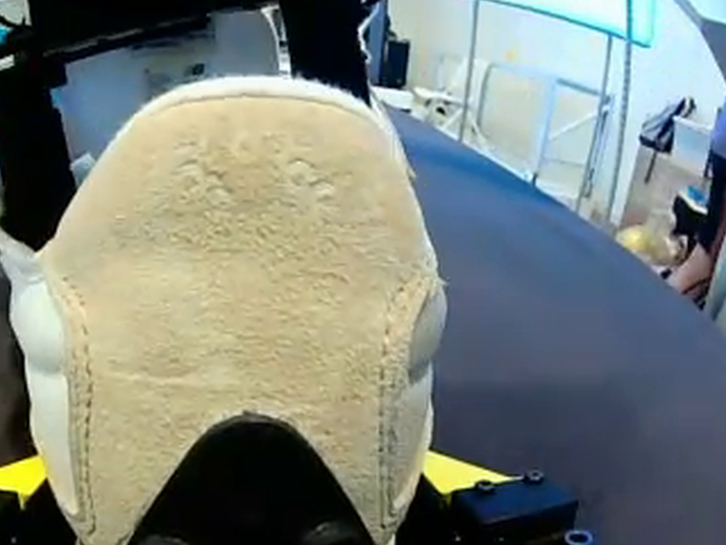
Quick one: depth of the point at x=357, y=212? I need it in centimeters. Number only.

7.7

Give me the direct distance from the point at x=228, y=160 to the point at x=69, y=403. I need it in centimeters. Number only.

4.9

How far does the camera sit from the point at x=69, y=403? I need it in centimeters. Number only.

6.8

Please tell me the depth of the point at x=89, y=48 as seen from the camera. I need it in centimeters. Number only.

10.7

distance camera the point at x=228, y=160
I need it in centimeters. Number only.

6.9

